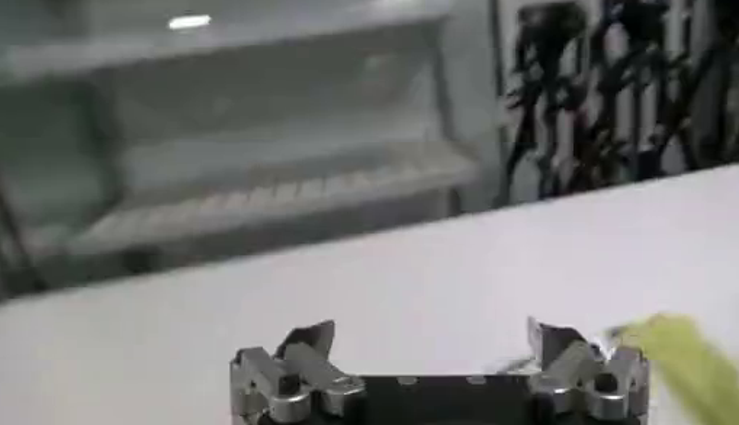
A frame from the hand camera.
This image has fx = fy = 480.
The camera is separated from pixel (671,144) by 1.37 metres.
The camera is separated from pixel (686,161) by 1.37 metres.
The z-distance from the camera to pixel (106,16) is 1.25 metres.
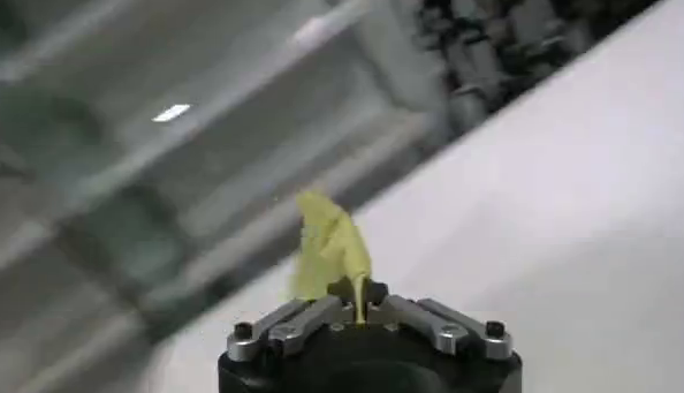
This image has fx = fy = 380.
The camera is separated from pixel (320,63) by 1.35 metres.
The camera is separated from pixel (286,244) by 1.45 metres.
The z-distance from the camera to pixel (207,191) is 1.38 metres.
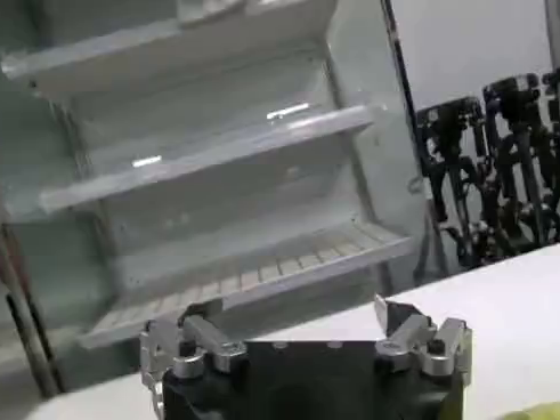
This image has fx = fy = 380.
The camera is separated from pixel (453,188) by 1.13 metres.
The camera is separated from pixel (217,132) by 1.31 metres.
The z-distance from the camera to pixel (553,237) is 1.18 metres.
